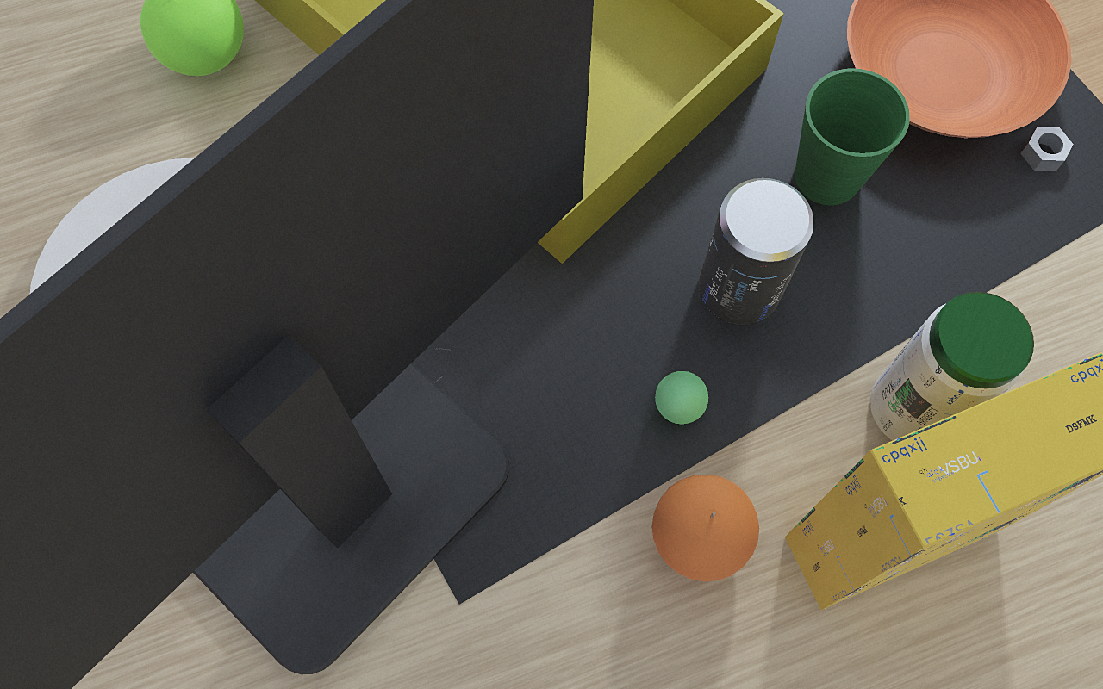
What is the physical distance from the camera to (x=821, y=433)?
32.89 inches

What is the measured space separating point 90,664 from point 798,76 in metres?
0.71

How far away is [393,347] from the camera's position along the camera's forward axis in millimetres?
689

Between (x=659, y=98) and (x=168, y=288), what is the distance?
58.1 cm

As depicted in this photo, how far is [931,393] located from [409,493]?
374 millimetres

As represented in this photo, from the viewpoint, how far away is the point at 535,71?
0.58m

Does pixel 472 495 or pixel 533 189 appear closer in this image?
pixel 533 189

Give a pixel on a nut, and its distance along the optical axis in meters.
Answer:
[1050,140], 0.922 meters

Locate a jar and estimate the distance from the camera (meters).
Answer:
(953, 363), 0.696 meters

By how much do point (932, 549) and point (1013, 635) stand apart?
21.1cm

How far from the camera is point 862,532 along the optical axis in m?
0.65

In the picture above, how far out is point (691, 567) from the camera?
0.75 metres

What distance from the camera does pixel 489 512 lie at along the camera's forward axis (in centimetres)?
81.2

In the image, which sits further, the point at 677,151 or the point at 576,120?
the point at 677,151

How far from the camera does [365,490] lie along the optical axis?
751mm

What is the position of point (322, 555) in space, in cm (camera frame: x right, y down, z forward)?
(-16.5, 15.2, 79.0)

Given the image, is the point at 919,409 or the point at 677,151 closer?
the point at 919,409

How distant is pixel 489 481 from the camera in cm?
81.0

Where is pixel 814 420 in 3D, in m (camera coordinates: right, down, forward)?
(0.202, 0.058, 0.839)
